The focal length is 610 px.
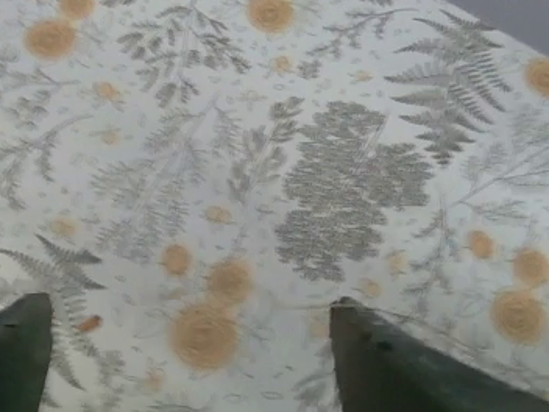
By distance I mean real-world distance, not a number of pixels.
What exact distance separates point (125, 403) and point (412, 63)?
0.353 meters

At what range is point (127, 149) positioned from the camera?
0.440m

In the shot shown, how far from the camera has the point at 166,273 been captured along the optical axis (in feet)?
1.332

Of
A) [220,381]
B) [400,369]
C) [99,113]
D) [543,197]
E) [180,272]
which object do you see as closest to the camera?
[400,369]

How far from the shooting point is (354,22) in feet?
1.745

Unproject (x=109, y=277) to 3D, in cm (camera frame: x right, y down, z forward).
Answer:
(-11.0, 4.8, 39.7)

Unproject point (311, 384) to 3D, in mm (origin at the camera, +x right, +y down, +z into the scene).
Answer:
(23, 115, 393)

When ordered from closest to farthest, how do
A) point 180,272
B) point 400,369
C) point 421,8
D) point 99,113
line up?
1. point 400,369
2. point 180,272
3. point 99,113
4. point 421,8

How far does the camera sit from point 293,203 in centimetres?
44.7

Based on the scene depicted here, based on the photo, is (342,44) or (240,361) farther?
(342,44)

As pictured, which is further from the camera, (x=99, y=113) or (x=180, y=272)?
(x=99, y=113)

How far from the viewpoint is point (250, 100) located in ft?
1.569

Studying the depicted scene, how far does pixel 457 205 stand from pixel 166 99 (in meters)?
0.233

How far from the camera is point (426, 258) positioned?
449 mm

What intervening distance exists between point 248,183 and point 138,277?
10.7 centimetres

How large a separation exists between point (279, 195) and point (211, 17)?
16.9cm

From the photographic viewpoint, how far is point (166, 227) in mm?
420

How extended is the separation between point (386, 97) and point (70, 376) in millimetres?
320

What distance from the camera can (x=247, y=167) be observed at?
45.2cm

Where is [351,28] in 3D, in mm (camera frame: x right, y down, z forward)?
(63, -148, 528)

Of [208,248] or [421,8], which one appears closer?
[208,248]

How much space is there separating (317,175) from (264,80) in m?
0.091

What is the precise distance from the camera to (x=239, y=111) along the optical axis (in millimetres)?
472
